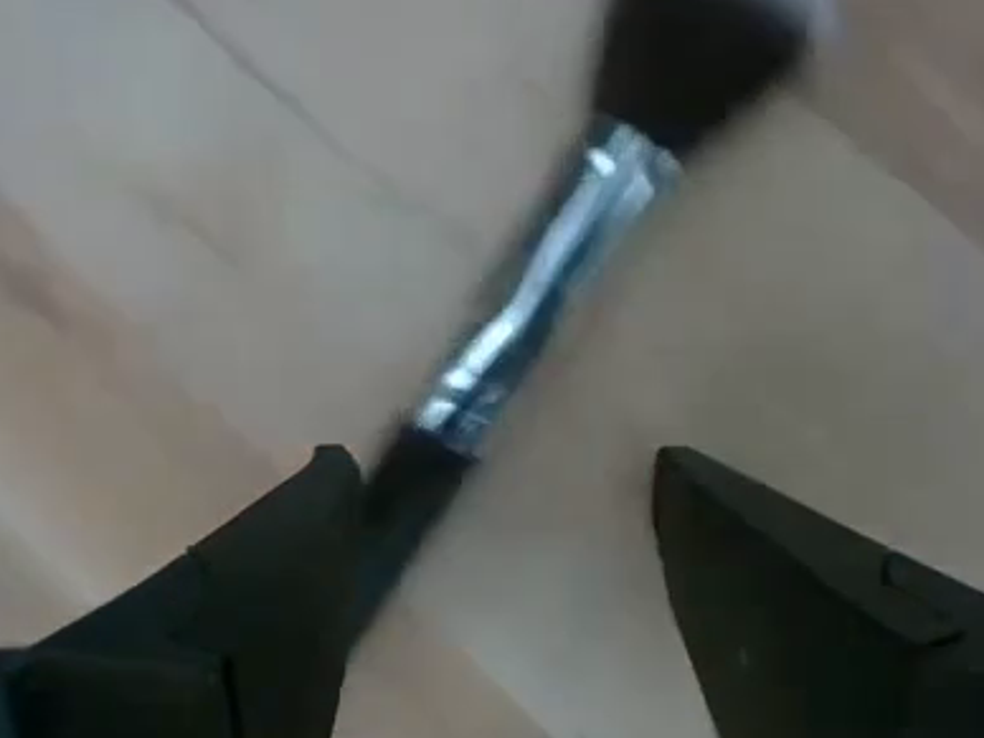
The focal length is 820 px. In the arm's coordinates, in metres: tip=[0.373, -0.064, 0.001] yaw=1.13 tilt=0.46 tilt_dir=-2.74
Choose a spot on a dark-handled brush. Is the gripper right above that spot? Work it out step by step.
Dark-handled brush: at (536, 295)
Spot straight below the gripper: (542, 467)
Offset right in the image ≈ 0.000 m
Offset up in the image ≈ 0.024 m
Image right, in the arm's axes = (cos(yaw), sin(yaw)) = (cos(1.13), sin(1.13)) = (0.427, 0.904)
Image up, in the arm's axes = (-sin(yaw), cos(yaw)) = (-0.904, 0.427)
Move = offset right × image right + offset up × image up = 0.000 × (0.427, 0.904) + 0.024 × (-0.904, 0.427) = (-0.022, 0.010) m
Goal = tip + move = (0.373, -0.064) + (-0.022, 0.010) = (0.351, -0.054) m
Distance to move = √((-0.022)² + 0.010²) = 0.024 m
Lined up (within 0.02 m)? 0.024 ≥ 0.02, so no
